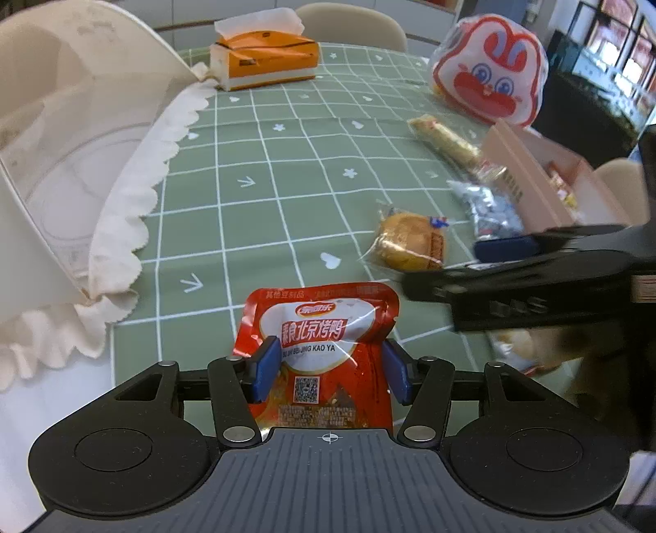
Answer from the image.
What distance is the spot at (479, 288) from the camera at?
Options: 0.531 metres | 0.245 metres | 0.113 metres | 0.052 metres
0.113 metres
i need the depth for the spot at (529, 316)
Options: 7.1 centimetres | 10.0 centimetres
10.0 centimetres
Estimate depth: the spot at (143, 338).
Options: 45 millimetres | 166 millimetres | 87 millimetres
166 millimetres
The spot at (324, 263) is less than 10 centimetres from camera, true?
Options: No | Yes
No
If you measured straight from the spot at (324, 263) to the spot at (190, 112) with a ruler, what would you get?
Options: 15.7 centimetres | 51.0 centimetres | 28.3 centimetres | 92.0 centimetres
28.3 centimetres
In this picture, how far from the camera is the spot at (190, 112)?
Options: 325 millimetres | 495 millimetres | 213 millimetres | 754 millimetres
325 millimetres
